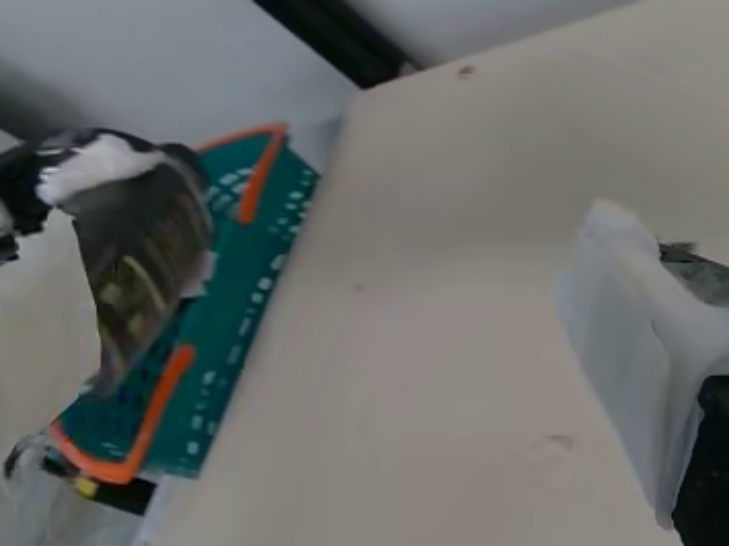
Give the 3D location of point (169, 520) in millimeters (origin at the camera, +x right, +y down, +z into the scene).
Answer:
(-174, 221, 723)

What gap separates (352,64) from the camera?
806 millimetres

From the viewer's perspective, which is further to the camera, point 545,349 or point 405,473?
point 405,473

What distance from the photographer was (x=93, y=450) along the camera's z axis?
0.805 metres

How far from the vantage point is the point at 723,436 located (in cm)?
8.2

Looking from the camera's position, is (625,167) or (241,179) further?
(241,179)

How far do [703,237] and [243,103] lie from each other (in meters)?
0.725

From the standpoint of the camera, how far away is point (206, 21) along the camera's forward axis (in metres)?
0.900

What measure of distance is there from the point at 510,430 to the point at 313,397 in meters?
0.207

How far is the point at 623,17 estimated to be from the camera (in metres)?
0.575

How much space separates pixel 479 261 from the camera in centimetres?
57.3

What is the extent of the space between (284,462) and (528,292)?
0.807 ft

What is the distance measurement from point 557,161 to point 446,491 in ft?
0.775

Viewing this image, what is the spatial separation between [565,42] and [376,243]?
0.720 ft

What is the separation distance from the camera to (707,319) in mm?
90

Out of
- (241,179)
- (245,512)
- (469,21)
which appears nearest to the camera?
(245,512)

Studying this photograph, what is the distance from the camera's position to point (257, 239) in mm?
767

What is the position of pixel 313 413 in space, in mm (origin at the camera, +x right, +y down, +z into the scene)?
(-40, 111, 637)

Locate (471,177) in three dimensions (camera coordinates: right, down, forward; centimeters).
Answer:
(8.3, -7.4, 62.2)

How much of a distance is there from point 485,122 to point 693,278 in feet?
1.835

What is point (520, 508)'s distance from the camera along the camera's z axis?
1.487ft

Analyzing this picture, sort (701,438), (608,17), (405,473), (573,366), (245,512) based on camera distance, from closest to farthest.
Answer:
(701,438)
(573,366)
(405,473)
(608,17)
(245,512)

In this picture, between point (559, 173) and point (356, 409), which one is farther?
point (356, 409)
